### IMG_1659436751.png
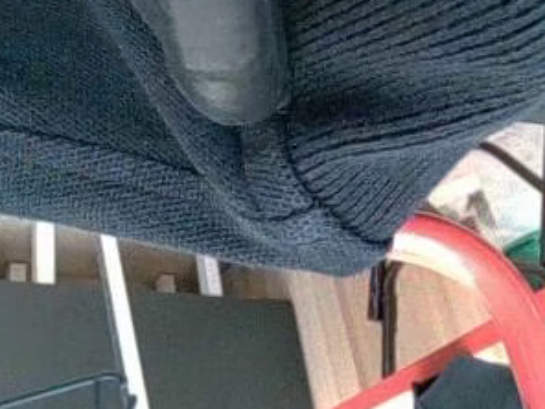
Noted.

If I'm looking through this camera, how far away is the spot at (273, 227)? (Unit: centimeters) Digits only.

9.3

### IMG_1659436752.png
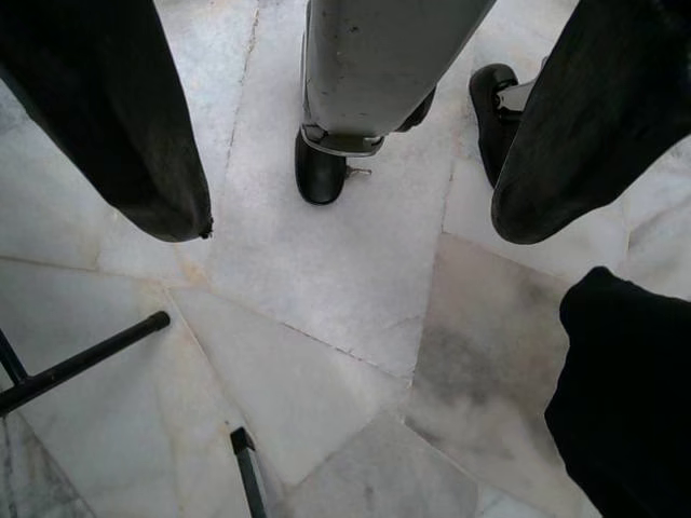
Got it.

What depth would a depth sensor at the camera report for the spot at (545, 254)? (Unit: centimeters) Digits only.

64.1

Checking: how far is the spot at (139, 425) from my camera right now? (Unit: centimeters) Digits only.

59.7

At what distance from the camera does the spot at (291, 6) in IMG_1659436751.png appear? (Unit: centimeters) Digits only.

7.7

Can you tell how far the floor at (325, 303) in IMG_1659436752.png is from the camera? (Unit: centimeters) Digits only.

61.3

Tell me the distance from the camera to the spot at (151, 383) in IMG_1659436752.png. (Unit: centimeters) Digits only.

59.7

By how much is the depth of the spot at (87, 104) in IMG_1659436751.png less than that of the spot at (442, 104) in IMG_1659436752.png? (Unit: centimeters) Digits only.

51.4

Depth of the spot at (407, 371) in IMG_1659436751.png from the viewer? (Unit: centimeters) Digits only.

68.2

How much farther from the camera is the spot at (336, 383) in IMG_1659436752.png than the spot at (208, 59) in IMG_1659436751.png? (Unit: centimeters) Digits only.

54.6

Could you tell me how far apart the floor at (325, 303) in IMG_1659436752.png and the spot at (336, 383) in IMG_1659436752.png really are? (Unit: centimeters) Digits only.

11.7

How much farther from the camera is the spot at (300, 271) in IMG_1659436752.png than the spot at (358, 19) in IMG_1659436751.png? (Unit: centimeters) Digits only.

53.7

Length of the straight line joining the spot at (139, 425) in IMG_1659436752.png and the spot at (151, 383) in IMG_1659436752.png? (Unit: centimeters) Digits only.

6.2

